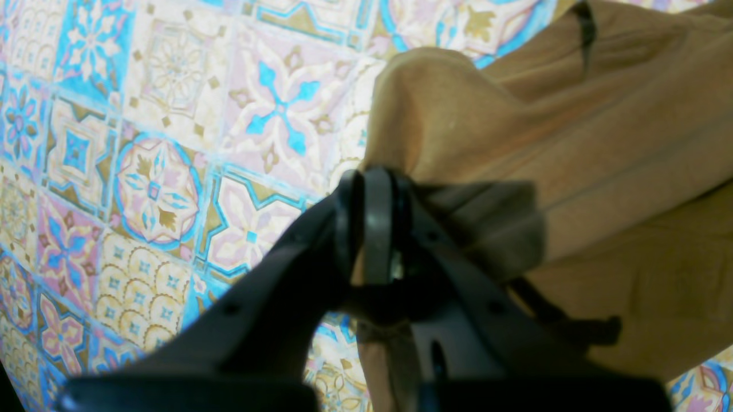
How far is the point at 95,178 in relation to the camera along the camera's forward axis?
249 millimetres

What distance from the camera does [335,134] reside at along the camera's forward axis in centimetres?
18.9

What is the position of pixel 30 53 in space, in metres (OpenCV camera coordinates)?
(-0.292, -0.133, 0.259)

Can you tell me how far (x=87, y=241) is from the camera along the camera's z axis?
260 mm

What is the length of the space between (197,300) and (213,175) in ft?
0.315

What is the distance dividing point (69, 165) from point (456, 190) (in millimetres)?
315

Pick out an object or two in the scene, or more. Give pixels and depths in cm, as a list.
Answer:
- patterned bench cover [160, 171]: 22.8 cm

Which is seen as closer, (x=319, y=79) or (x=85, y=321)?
(x=319, y=79)

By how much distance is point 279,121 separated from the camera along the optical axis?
0.651 feet

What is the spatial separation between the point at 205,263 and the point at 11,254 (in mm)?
238

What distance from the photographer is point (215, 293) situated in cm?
22.9

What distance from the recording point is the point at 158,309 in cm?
24.6

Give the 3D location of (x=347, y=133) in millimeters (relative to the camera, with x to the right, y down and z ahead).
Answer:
(-15, -45, 187)

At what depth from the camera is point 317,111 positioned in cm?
19.1

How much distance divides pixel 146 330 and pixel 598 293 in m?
0.313

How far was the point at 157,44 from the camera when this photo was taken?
21.9 cm

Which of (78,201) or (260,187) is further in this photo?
(78,201)

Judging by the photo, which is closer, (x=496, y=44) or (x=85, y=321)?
(x=496, y=44)
